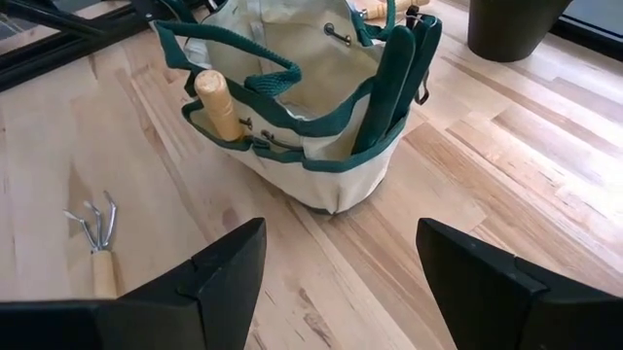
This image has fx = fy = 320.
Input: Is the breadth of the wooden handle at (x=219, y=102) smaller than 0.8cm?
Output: No.
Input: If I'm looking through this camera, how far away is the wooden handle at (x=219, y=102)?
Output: 190mm.
